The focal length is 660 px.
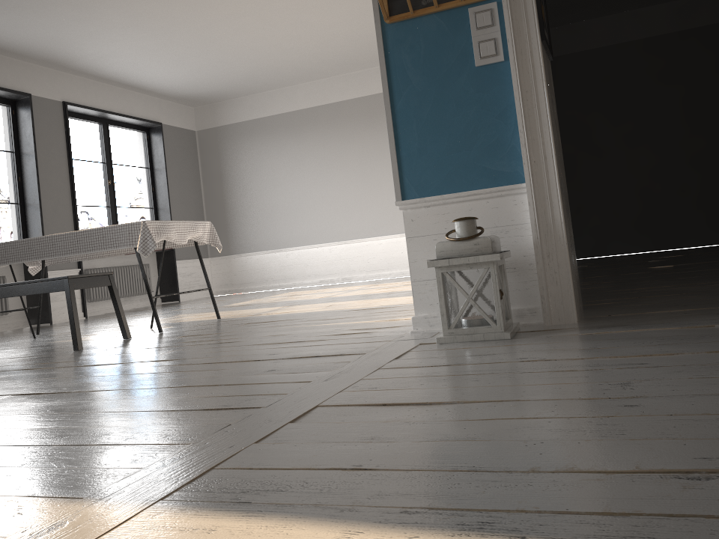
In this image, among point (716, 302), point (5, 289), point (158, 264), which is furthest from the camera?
point (158, 264)

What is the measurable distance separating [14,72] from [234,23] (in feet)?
8.42

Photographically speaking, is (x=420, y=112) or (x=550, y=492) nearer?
(x=550, y=492)

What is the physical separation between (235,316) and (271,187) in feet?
16.0

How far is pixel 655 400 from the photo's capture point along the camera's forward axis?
4.65ft

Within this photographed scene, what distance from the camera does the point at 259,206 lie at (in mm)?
10075

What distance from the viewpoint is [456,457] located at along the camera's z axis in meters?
1.20

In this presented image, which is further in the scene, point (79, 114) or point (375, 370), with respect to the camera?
point (79, 114)

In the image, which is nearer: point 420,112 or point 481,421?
point 481,421

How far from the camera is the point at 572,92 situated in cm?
831

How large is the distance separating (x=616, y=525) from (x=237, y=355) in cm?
224

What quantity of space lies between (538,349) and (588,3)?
21.9 ft

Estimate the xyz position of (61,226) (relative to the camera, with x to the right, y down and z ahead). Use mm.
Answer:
(-3482, -506, 7755)

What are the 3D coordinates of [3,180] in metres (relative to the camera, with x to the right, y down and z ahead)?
(-23.26, -5.81, 43.24)

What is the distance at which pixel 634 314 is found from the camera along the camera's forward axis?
278 cm

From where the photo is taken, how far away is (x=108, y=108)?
28.3 ft

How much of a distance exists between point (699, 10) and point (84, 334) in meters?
7.61

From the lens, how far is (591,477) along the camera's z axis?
1.04m

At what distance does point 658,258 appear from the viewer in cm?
647

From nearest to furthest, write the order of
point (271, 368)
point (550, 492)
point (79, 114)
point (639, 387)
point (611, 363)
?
point (550, 492) → point (639, 387) → point (611, 363) → point (271, 368) → point (79, 114)

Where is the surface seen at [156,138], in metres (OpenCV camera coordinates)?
(-2.96, -1.91, 9.59)

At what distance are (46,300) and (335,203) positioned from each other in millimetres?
4018

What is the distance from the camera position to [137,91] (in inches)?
360
